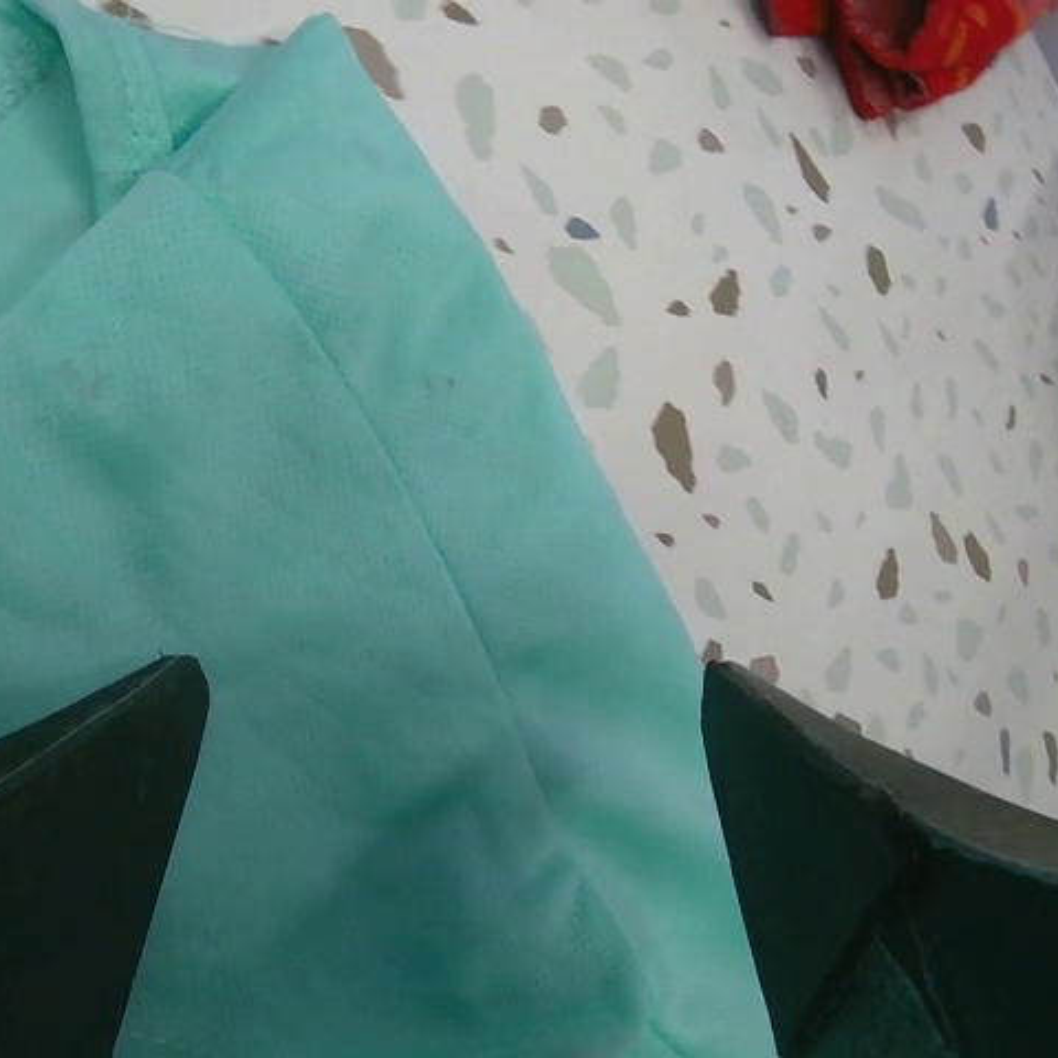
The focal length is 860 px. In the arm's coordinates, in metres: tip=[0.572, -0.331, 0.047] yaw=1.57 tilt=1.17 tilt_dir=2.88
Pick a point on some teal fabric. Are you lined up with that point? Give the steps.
Teal fabric: pixel (162, 369)
Spot straight below the gripper: (405, 684)
Error right in the image ≈ -0.050 m
Error up in the image ≈ 0.050 m
Image right, in the arm's axes = (cos(yaw), sin(yaw)) = (cos(1.57), sin(1.57)) = (0.001, 1.000)
Image up, in the arm's axes = (-sin(yaw), cos(yaw)) = (-1.000, 0.001)
Move = error right · image right + error up · image up = -0.050 · (0.001, 1.000) + 0.050 · (-1.000, 0.001) = (-0.050, -0.050) m
Goal = tip + move = (0.572, -0.331) + (-0.050, -0.050) = (0.522, -0.381) m
Distance to move = √((-0.050)² + (-0.050)²) = 0.071 m
Lined up (within 0.02 m)? 0.071 ≥ 0.02, so no
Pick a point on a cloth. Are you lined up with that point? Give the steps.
Cloth: pixel (907, 54)
Spot straight below the gripper: (405, 684)
Error right in the image ≈ 0.178 m
Error up in the image ≈ 0.224 m
Image right, in the arm's axes = (cos(yaw), sin(yaw)) = (cos(1.57), sin(1.57)) = (0.001, 1.000)
Image up, in the arm's axes = (-sin(yaw), cos(yaw)) = (-1.000, 0.001)
Move = error right · image right + error up · image up = 0.178 · (0.001, 1.000) + 0.224 · (-1.000, 0.001) = (-0.224, 0.178) m
Goal = tip + move = (0.572, -0.331) + (-0.224, 0.178) = (0.348, -0.153) m
Distance to move = √((-0.224)² + 0.178²) = 0.286 m
Lined up (within 0.02 m)? 0.286 ≥ 0.02, so no
